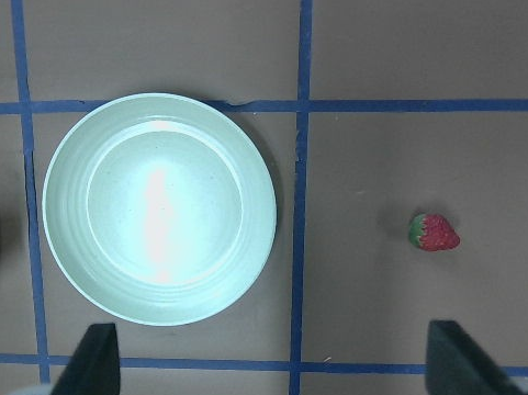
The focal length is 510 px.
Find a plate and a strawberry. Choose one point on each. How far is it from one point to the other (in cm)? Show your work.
Plate: at (161, 212), depth ≈ 44.4 cm
Strawberry: at (431, 234), depth ≈ 41.4 cm
Difference in the image plane ≈ 22.2 cm
Depth difference = 44.4 − 41.4 = 3.0 cm
Total distance = √(difference in the image plane² + depth difference²) = √(22.2² + 3.0²) = 22.4 cm
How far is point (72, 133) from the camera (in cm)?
41.7
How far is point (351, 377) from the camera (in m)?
0.47
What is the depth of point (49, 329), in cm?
47.8
